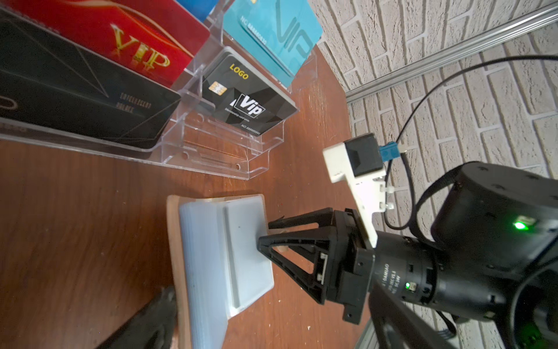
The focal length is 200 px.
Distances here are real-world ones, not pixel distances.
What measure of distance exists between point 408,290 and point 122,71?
0.25 m

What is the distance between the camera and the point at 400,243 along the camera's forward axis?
0.599 ft

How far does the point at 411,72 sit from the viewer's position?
2.186 feet

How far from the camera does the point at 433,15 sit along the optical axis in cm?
51.3

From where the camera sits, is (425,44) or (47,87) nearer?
(47,87)

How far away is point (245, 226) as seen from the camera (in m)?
0.20

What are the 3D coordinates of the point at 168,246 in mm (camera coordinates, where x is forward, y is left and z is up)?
(148, 80, -46)

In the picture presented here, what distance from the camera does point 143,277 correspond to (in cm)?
13.2

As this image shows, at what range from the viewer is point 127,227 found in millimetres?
130

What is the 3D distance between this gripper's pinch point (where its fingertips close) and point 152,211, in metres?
0.10

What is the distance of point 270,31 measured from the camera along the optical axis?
15.3 cm

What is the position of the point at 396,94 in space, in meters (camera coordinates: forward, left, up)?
(0.702, -0.442, 0.291)

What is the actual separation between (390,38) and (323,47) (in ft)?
0.64

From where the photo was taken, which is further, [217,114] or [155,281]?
[217,114]

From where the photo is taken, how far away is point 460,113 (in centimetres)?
59.1

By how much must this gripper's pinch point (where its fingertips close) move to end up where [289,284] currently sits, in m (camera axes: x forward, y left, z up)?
(0.178, -0.023, -0.083)

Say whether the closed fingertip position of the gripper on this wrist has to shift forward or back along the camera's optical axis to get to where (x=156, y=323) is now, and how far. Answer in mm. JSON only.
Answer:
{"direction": "back", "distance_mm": 18}

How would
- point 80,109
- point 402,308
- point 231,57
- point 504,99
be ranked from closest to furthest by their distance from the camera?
point 402,308 < point 80,109 < point 231,57 < point 504,99

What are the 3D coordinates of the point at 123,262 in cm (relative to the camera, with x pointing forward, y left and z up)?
(12.5, 9.6, -4.8)

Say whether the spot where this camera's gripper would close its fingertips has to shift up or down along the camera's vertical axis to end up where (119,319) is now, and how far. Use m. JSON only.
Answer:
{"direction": "down", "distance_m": 0.028}

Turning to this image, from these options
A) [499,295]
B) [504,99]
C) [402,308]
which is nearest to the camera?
[402,308]

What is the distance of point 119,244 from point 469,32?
909 millimetres

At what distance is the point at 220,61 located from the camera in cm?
12.6

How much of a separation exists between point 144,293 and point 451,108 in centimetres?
84.5

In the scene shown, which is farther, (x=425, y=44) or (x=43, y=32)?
(x=425, y=44)

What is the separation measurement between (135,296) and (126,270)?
1.7cm

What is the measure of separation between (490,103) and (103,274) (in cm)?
88.0
